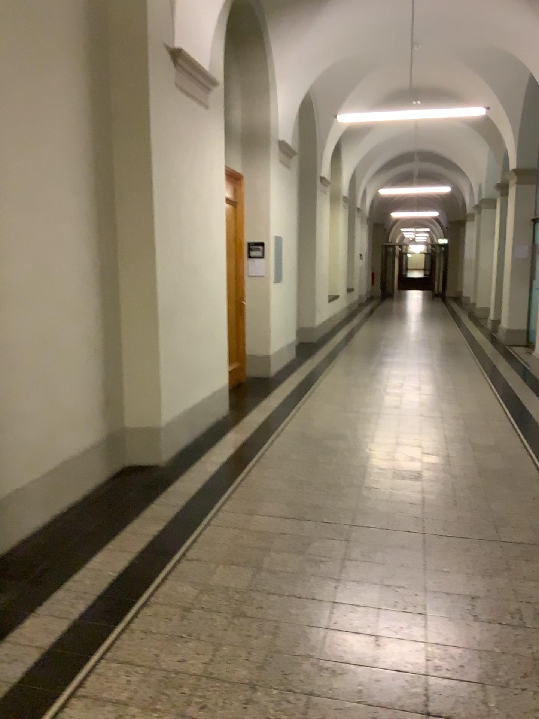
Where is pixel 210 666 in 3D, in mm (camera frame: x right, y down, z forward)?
(-218, 1182, 2262)

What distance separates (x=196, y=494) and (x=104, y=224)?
6.27 feet

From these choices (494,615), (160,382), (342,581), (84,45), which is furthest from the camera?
(160,382)

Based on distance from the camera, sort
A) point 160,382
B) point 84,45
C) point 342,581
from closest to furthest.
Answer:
point 342,581 → point 84,45 → point 160,382

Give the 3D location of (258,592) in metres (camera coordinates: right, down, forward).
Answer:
(-0.05, 1.10, 2.75)

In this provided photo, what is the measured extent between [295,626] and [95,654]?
2.62 feet

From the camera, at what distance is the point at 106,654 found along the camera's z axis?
231 cm

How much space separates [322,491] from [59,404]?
1750 millimetres

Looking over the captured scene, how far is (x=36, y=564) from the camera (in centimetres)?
295

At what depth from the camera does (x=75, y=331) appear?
376 centimetres

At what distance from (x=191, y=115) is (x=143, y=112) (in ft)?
2.87

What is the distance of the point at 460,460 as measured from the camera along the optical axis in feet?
14.6

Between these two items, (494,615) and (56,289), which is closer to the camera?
(494,615)

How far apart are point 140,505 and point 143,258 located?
1701 mm

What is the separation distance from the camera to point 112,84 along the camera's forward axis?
4.02m

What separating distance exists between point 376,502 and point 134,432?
183cm

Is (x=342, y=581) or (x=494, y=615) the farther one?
(x=342, y=581)

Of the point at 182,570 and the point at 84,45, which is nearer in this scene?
the point at 182,570

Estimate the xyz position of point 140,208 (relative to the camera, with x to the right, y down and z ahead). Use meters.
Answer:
(-0.89, -1.00, 4.19)

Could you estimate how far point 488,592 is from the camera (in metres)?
2.74

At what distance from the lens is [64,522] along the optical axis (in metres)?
3.47

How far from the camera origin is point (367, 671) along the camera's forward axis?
2232 mm

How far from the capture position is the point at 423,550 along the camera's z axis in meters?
3.13
